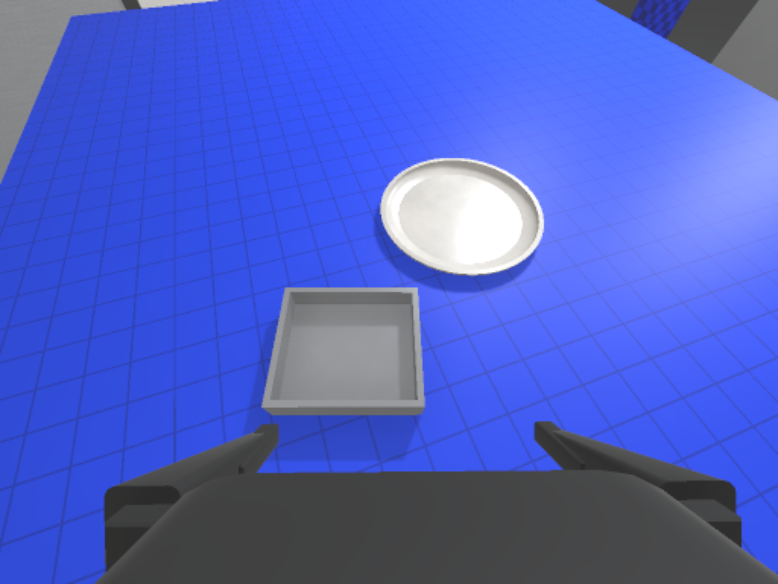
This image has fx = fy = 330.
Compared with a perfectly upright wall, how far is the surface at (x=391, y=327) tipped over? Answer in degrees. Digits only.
90
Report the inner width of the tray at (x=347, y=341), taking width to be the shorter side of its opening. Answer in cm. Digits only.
8.7
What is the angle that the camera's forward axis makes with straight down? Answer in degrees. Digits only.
32
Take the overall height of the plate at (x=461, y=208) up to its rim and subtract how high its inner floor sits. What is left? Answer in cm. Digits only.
0.9
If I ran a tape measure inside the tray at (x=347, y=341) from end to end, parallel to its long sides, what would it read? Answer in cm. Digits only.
10.2
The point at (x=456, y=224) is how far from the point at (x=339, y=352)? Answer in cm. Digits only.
18.1
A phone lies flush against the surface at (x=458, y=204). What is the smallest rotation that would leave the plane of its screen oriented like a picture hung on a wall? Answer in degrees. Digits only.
90
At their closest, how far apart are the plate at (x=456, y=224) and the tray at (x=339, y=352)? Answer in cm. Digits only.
3.5
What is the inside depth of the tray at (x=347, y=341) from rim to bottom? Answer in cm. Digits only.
2.0
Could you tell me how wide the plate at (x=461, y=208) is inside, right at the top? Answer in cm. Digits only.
15.9
